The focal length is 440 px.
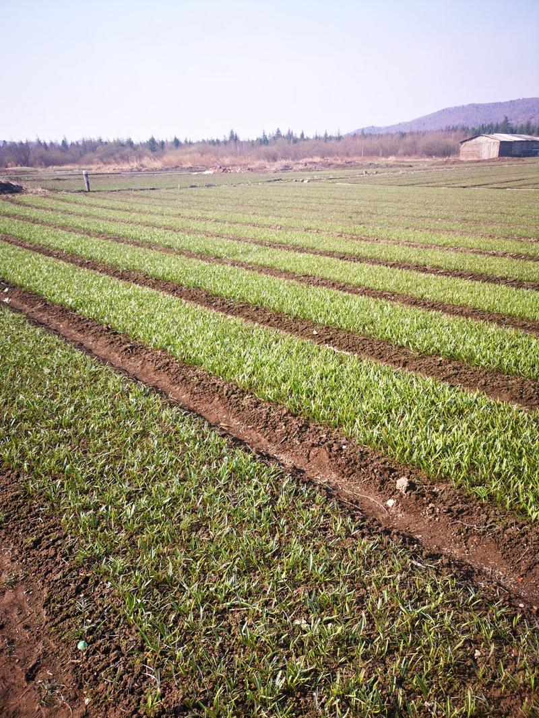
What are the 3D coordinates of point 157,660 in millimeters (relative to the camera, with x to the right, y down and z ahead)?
(-679, 1839, 2678)

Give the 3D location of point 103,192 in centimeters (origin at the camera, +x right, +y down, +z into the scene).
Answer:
(-1715, -1725, 4538)

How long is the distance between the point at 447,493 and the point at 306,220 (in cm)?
2321

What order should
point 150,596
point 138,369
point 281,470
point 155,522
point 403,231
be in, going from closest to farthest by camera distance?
point 150,596 → point 155,522 → point 281,470 → point 138,369 → point 403,231

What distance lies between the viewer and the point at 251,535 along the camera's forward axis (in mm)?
3588

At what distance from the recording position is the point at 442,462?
4332mm

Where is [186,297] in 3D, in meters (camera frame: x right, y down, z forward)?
(-2.09, -1.54, 11.05)

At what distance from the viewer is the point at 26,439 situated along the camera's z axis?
484 centimetres

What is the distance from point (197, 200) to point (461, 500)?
3872 cm

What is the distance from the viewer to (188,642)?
2.75 meters

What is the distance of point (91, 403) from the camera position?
18.5ft

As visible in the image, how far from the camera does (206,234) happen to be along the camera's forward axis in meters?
21.0

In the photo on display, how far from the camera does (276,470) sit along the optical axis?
177 inches

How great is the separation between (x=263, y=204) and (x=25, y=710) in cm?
3578

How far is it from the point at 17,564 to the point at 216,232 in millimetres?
19593

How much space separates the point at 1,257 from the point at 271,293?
10036 mm

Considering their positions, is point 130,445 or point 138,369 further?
point 138,369

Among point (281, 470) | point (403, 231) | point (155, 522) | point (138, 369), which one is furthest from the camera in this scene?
point (403, 231)

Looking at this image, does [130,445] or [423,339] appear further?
[423,339]

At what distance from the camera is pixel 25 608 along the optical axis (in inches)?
121

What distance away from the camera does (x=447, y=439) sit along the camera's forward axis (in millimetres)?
4582

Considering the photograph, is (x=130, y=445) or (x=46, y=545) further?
(x=130, y=445)

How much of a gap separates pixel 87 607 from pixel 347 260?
14.2 metres
